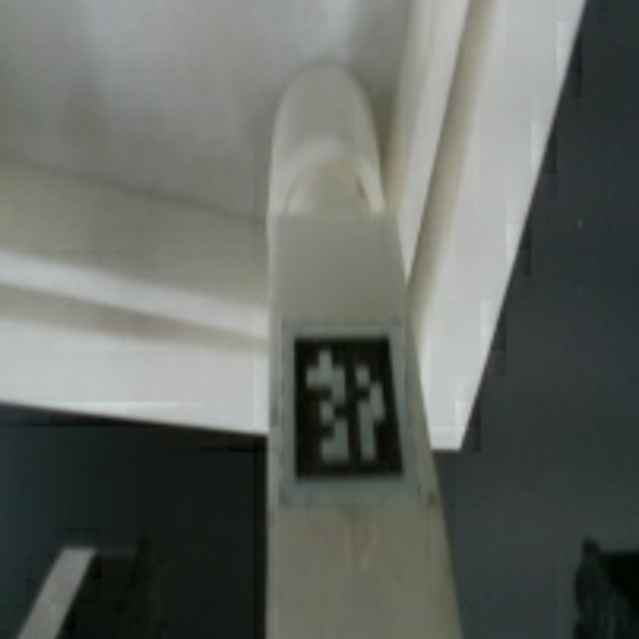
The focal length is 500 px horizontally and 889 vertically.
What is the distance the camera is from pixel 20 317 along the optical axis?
0.498ft

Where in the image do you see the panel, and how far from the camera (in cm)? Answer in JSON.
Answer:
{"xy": [134, 210], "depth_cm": 15.9}

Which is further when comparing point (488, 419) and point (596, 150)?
point (488, 419)

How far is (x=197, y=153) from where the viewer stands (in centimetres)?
16.0

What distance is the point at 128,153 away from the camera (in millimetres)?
160

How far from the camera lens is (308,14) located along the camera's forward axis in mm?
144

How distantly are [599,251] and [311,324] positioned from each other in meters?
0.127

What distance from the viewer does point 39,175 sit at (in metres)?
0.158

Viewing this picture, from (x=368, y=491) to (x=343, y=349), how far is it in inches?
0.76

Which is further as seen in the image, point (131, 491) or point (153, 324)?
point (131, 491)

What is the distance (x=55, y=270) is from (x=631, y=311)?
0.200 meters

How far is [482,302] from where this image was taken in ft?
0.491

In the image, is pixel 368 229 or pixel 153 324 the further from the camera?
pixel 153 324

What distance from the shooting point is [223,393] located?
0.535ft

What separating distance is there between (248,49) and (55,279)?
0.218 feet

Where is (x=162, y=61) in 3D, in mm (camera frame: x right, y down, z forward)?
(-46, -43, 149)

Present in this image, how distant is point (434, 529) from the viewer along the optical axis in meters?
0.088

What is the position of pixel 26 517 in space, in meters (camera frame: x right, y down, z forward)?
(-0.133, 0.051, 0.232)
